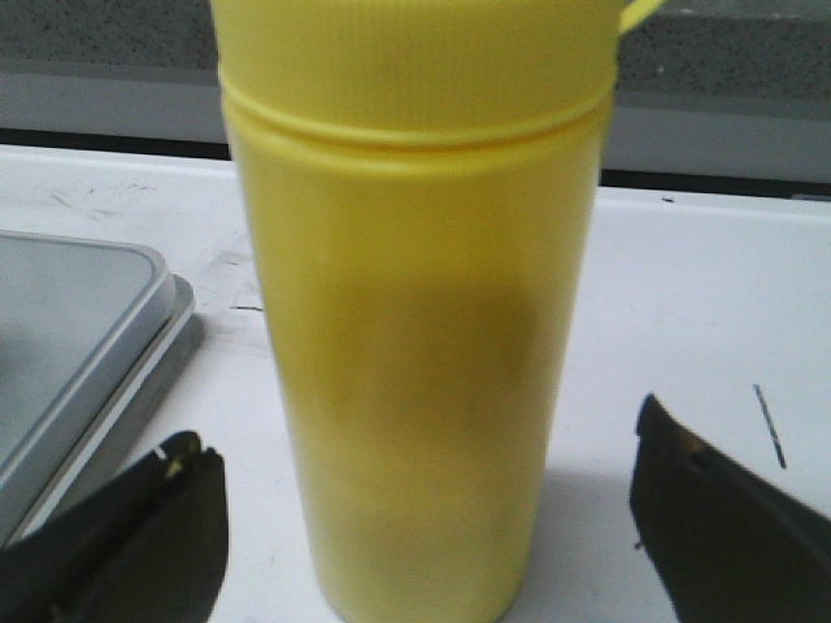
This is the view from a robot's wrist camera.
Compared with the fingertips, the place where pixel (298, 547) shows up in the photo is lower.
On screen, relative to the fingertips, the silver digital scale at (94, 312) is higher.
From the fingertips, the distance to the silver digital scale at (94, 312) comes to 0.159 meters.
